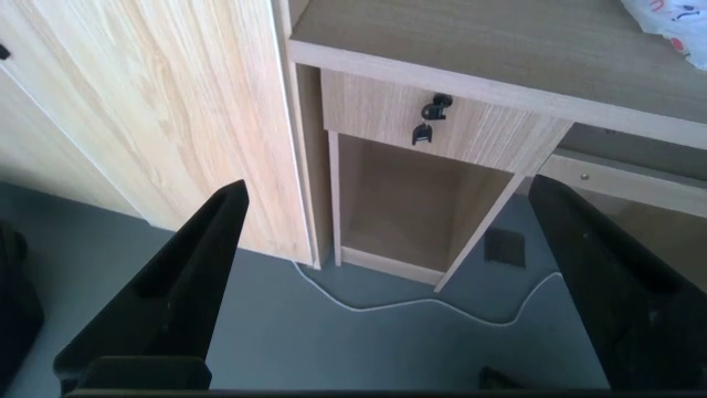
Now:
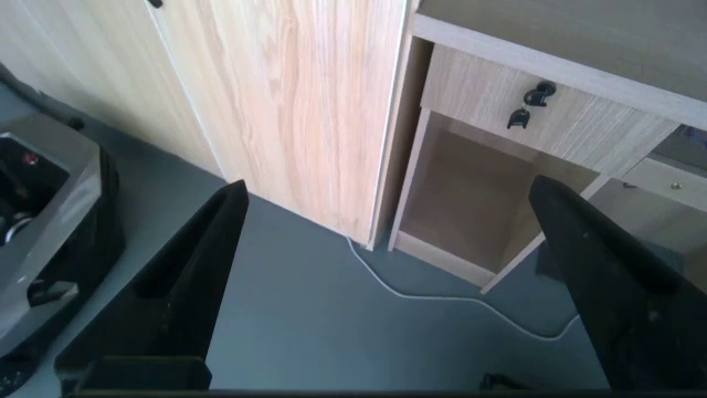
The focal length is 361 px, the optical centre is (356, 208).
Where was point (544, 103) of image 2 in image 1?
[442, 115]
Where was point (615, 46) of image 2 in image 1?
[501, 50]
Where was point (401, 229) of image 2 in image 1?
[343, 244]
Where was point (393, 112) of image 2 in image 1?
[297, 140]
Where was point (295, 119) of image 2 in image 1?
[199, 158]
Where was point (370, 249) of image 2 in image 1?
[318, 268]
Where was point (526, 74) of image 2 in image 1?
[419, 90]
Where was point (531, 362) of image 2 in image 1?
[492, 351]
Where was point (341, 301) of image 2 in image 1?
[296, 328]
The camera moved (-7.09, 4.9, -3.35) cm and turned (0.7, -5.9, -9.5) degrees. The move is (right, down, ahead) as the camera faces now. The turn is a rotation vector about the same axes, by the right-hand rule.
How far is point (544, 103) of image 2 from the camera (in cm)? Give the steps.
Same point in image 1: (442, 115)
Lens distortion: small
Corrected for the turn = (442, 115) rotated by (-0.7, 5.9, 9.5) degrees = (496, 136)
Disparity in x = 496 − 544 = -48 px
Pixels from centre = 496 − 356 = 140 px
Depth = (focal length × move right − pixels from centre × move ahead) ÷ disparity = (361 × (-7.09) − 140 × (-3.35)) ÷ (-48) = (-2559.49 − (-469)) ÷ (-48) = -2090.49 ÷ (-48) = 43.6 cm
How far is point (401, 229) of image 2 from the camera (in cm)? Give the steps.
Same point in image 1: (343, 244)
Lens distortion: small
Corrected for the turn = (343, 244) rotated by (-0.7, 5.9, 9.5) degrees = (374, 249)
Disparity in x = 374 − 401 = -27 px
Pixels from centre = 374 − 356 = 18 px
Depth = (focal length × move right − pixels from centre × move ahead) ÷ disparity = (361 × (-7.09) − 18 × (-3.35)) ÷ (-27) = (-2559.49 − (-60.3)) ÷ (-27) = -2499.19 ÷ (-27) = 92.6 cm
